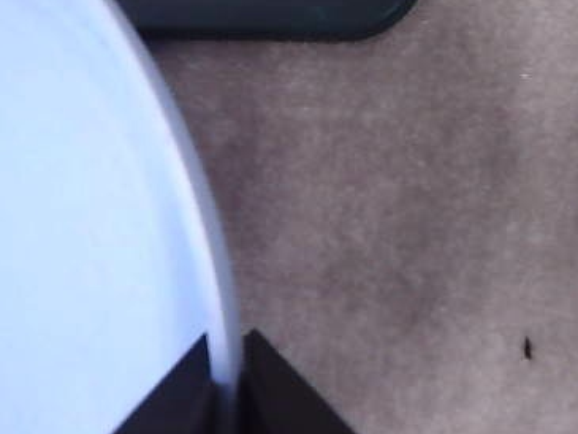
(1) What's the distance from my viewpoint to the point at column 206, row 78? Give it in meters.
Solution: 0.245 meters
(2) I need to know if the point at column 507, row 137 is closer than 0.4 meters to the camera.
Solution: yes
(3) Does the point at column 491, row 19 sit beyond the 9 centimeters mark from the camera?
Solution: yes
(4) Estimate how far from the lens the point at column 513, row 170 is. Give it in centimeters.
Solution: 21.2 centimeters
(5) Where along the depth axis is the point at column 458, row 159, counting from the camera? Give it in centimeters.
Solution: 21.7 centimeters
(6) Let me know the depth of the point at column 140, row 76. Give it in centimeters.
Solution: 10.0 centimeters
